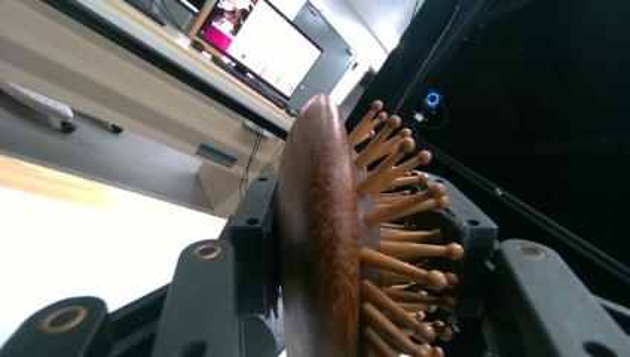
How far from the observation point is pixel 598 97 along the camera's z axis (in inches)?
43.48

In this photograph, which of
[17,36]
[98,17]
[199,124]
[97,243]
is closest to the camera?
[97,243]

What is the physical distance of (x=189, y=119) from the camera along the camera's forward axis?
1.44 metres

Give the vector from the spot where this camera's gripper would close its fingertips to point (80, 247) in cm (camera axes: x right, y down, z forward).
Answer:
(-24.3, 6.3, 20.5)

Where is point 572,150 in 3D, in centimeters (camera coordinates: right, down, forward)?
(90.6, -9.3, 112.0)

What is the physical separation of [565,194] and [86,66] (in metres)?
1.75

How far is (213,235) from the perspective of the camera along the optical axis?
0.51 m

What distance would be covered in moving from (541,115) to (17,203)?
149.0cm

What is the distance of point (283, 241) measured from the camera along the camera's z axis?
79 millimetres

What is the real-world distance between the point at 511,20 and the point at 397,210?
165.1 cm

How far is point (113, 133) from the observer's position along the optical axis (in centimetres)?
194.8

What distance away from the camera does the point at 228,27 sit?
5.318ft

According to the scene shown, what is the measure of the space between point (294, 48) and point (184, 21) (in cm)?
58.2

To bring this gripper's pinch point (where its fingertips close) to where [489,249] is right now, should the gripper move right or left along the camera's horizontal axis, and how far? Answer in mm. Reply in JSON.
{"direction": "right", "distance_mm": 33}

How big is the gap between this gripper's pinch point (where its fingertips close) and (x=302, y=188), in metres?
0.04

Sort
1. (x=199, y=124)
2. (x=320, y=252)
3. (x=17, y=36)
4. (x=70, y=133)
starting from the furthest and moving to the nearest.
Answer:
(x=70, y=133), (x=199, y=124), (x=17, y=36), (x=320, y=252)

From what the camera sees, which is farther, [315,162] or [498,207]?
[498,207]

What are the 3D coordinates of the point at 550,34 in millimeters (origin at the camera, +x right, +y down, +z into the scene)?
(918, -555, 1241)

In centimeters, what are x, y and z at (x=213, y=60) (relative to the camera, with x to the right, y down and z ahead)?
(-49.0, -56.6, 154.9)

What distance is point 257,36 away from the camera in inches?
66.82

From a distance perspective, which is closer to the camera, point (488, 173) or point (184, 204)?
point (488, 173)

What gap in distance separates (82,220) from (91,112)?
3.747 feet

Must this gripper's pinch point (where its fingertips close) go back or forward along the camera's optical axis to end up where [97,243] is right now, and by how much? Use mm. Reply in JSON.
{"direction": "forward", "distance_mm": 222}

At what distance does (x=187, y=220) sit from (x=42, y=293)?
0.26m

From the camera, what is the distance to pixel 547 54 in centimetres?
123.9

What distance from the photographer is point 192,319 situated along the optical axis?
54 millimetres

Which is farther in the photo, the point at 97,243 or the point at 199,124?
the point at 199,124
